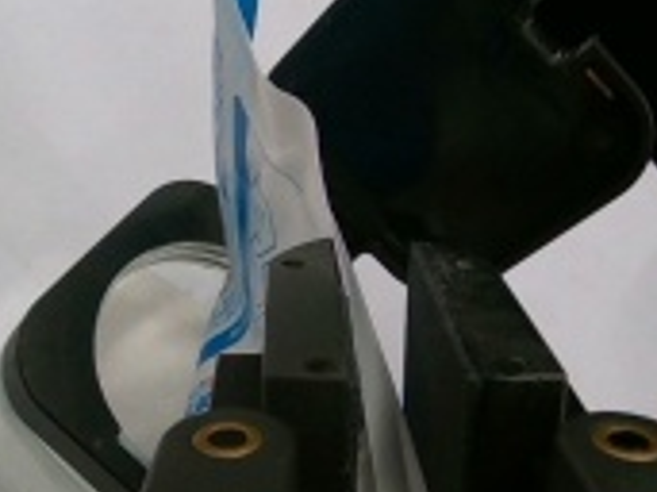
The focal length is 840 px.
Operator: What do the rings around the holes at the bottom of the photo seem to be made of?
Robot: They seem to be made of a brass-like metal.
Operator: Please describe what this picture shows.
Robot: A gripper's two jaws are around a thin white sheet or packet with blue markings, with a dark container holding something round and white on the left and a large dark panel behind.
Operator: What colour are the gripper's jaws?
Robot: Black
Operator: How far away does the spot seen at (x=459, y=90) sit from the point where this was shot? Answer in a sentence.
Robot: The spot seen at (x=459, y=90) lies at roughly 18.6 cm from the camera.
